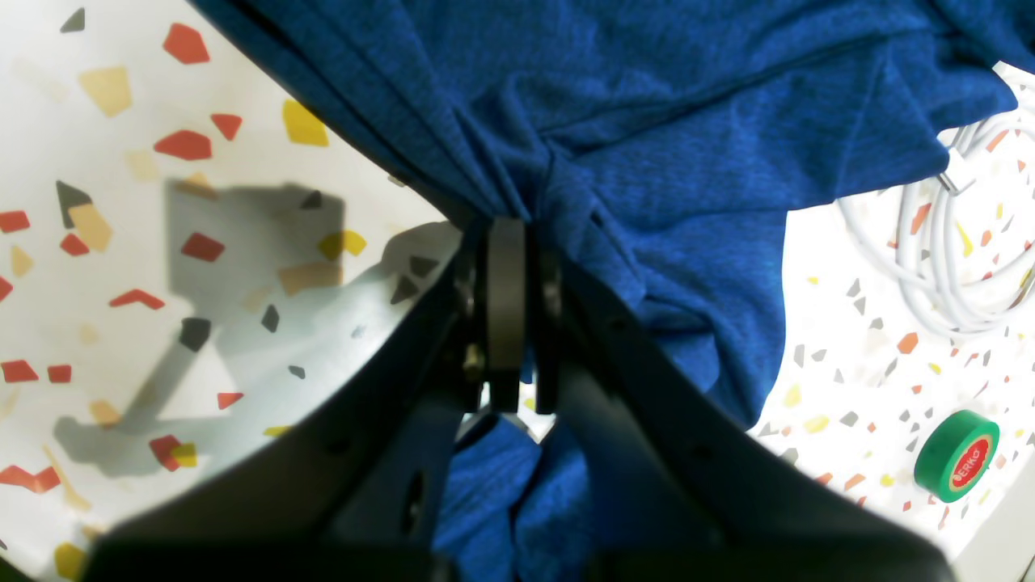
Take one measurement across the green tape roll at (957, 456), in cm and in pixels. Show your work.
True span ≈ 5.2 cm
Edge pixels: (930, 493), (983, 416)
Span in the image = √((983 − 930)² + (493 − 416)²) = 93 px
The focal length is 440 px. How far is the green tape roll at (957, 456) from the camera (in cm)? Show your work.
Distance = focal length × true span ÷ span in the image = 440 × 5.2 ÷ 93 = 24.6 cm
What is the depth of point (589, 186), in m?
0.126
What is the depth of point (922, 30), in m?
0.147
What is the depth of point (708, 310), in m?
0.150
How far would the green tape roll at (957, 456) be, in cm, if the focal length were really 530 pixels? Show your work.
Distance = focal length × true span ÷ span in the image = 530 × 5.2 ÷ 93 = 29.6 cm
